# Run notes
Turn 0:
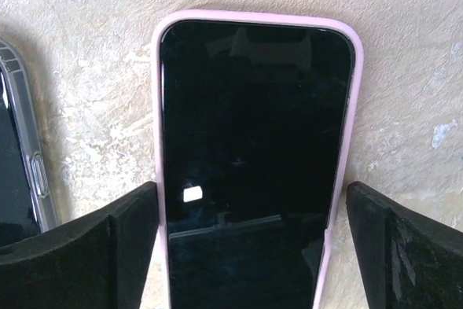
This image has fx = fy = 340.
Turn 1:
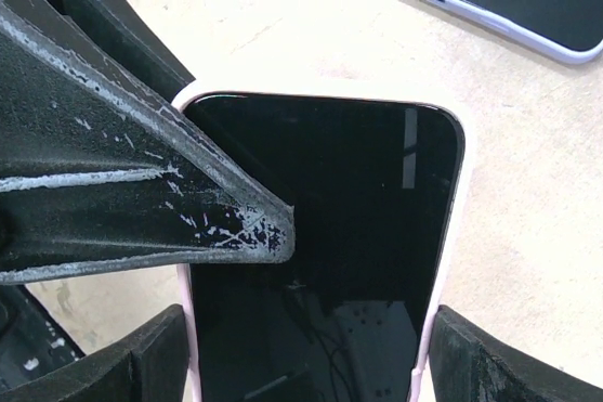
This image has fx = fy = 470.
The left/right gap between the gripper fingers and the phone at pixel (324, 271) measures 0.4 centimetres right.
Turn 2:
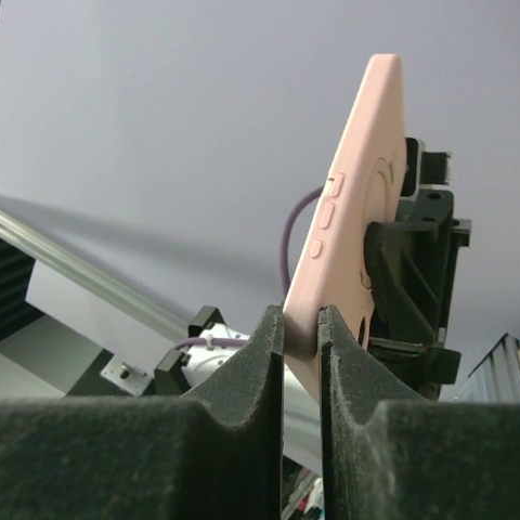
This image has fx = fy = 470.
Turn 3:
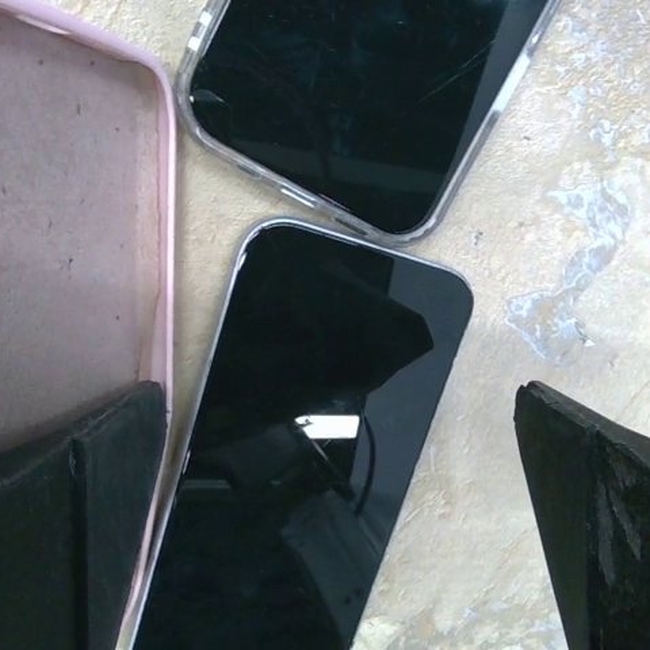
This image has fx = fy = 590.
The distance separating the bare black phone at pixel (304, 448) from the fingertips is 2.9 centimetres.
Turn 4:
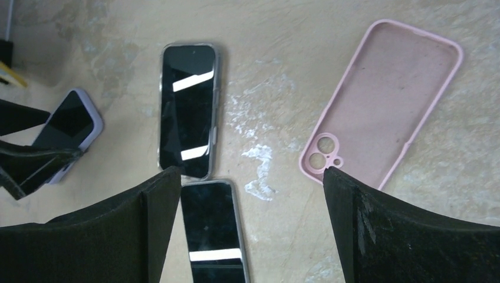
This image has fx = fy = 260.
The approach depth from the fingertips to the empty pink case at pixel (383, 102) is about 8.8 centimetres.
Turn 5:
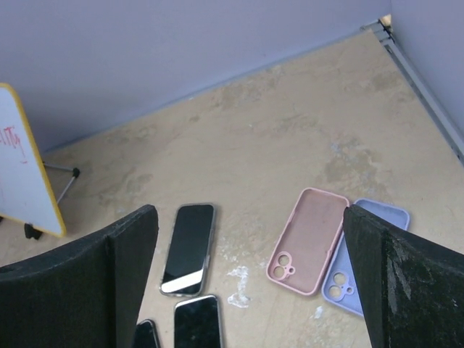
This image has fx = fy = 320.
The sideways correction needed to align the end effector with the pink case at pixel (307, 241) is 7.9 centimetres right.
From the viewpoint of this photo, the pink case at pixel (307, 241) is 45.0 centimetres away.
